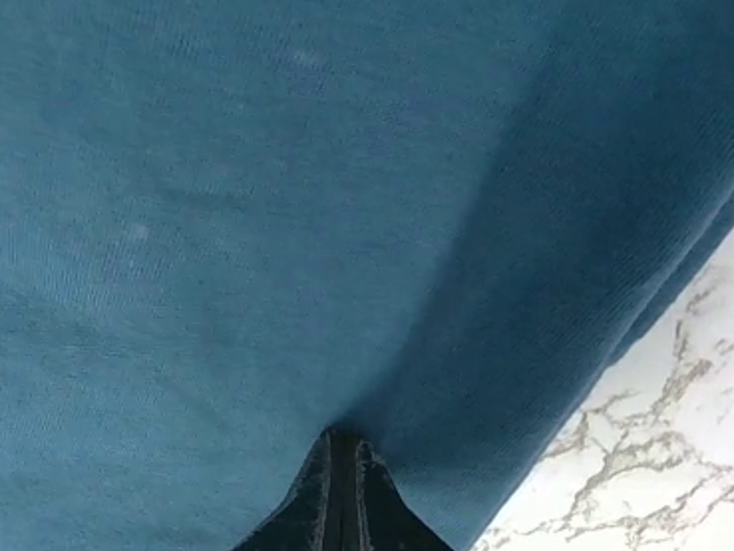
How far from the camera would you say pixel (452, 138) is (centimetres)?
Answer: Roughly 11.2 centimetres from the viewpoint.
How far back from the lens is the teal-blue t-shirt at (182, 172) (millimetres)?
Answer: The teal-blue t-shirt at (182, 172) sits about 119 millimetres away.
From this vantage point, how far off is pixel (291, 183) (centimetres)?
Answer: Somewhere near 11.8 centimetres.
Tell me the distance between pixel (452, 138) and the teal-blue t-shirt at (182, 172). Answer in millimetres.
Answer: Roughly 41 millimetres in a straight line.
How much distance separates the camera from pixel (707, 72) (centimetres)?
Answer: Somewhere near 10.4 centimetres.
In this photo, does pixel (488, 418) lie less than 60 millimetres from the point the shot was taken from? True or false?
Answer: false
